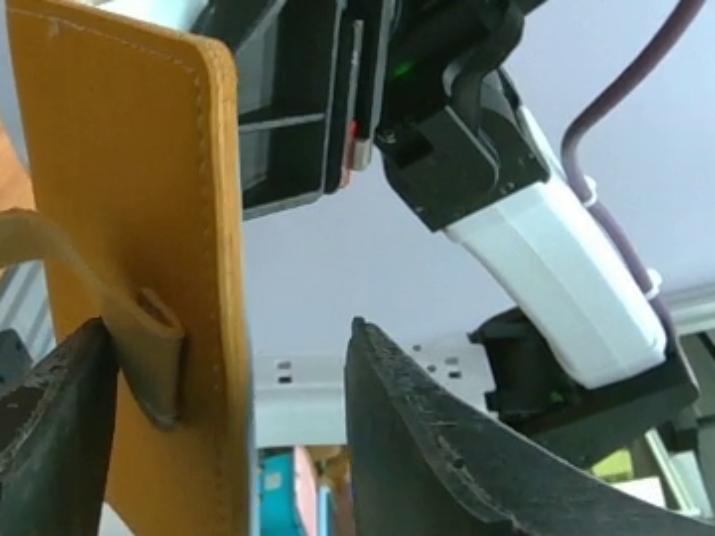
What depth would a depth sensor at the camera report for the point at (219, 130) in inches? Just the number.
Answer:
4.4
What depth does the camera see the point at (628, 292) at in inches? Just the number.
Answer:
18.5
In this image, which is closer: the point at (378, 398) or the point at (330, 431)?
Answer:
point at (378, 398)
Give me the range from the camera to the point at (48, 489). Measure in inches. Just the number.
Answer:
3.4
